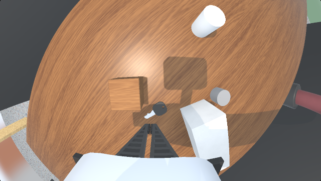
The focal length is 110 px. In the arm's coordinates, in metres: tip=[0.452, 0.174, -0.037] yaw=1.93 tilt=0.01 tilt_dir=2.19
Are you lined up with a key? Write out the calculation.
Key: at (157, 110)
Where the gripper would land: (152, 110)
Offset right in the image ≈ 0.009 m
Offset up in the image ≈ 0.001 m
Image right, in the arm's axes = (cos(yaw), sin(yaw)) = (cos(1.93), sin(1.93)) = (-0.352, 0.936)
Image up, in the arm's axes = (-sin(yaw), cos(yaw)) = (-0.936, -0.352)
Move = offset right · image right + offset up · image up = 0.009 · (-0.352, 0.936) + 0.001 · (-0.936, -0.352) = (-0.004, 0.008) m
New position = tip + move = (0.452, 0.174) + (-0.004, 0.008) = (0.448, 0.182) m
Length of the move = √((-0.004)² + 0.008²) = 0.009 m
Lined up (within 0.02 m)? 0.009 < 0.02, so yes
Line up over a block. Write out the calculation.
Block: at (126, 93)
Where the gripper would land: (152, 110)
Offset right in the image ≈ -0.032 m
Offset up in the image ≈ 0.038 m
Image right, in the arm's axes = (cos(yaw), sin(yaw)) = (cos(1.93), sin(1.93)) = (-0.352, 0.936)
Image up, in the arm's axes = (-sin(yaw), cos(yaw)) = (-0.936, -0.352)
Move = offset right · image right + offset up · image up = -0.032 · (-0.352, 0.936) + 0.038 · (-0.936, -0.352) = (-0.024, -0.043) m
New position = tip + move = (0.452, 0.174) + (-0.024, -0.043) = (0.428, 0.131) m
Length of the move = √((-0.024)² + (-0.043)²) = 0.049 m
Already lined up (within 0.02 m)? 0.049 ≥ 0.02, so no
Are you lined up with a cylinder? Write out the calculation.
Cylinder: at (220, 96)
Where the gripper would land: (152, 110)
Offset right in the image ≈ 0.109 m
Offset up in the image ≈ 0.029 m
Image right, in the arm's axes = (cos(yaw), sin(yaw)) = (cos(1.93), sin(1.93)) = (-0.352, 0.936)
Image up, in the arm's axes = (-sin(yaw), cos(yaw)) = (-0.936, -0.352)
Move = offset right · image right + offset up · image up = 0.109 · (-0.352, 0.936) + 0.029 · (-0.936, -0.352) = (-0.066, 0.092) m
New position = tip + move = (0.452, 0.174) + (-0.066, 0.092) = (0.386, 0.266) m
Length of the move = √((-0.066)² + 0.092²) = 0.113 m
Lined up (within 0.02 m)? 0.113 ≥ 0.02, so no
